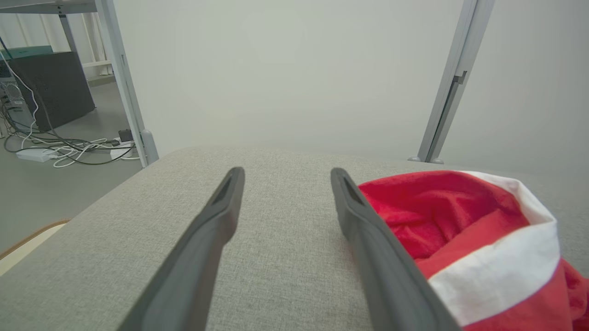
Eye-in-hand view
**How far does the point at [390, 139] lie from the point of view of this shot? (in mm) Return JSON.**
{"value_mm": 698}

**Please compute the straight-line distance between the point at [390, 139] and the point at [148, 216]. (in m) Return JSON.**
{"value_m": 0.654}

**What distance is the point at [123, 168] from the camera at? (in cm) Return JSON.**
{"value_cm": 105.8}

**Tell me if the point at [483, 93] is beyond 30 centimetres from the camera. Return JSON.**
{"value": true}

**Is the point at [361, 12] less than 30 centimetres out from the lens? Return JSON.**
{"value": false}

